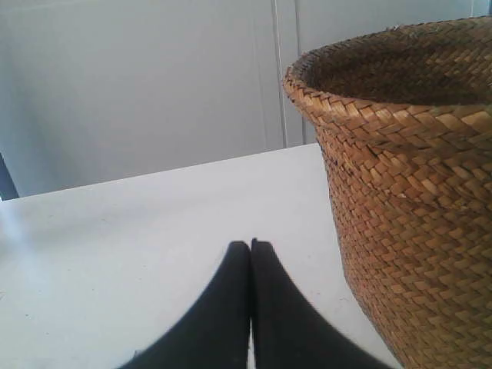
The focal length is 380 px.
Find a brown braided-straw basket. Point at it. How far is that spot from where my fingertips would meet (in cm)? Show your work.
Where the fingertips would meet: pixel (249, 268), depth ≈ 12.0 cm
Brown braided-straw basket: pixel (426, 249), depth ≈ 20.4 cm
Forward = object depth - fingertip depth = 20.4 - 12.0 = 8.4 cm
Right of the fingertips ≈ 9.5 cm
Down from the fingertips ≈ 1.2 cm
Distance = √(forward² + right² + down²) = √(8.4² + 9.5² + 1.2²) = 12.7 cm
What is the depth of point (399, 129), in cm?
16.1
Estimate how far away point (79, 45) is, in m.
1.01
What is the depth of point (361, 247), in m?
0.26
